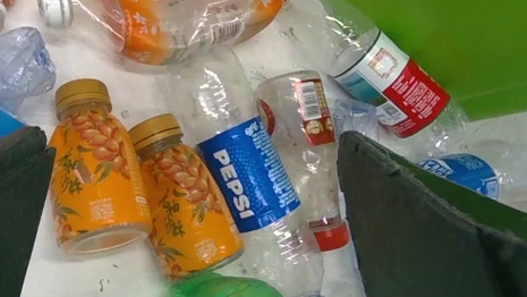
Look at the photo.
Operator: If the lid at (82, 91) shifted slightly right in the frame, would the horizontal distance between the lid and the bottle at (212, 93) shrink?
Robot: yes
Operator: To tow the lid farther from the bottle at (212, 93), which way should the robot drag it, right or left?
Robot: left
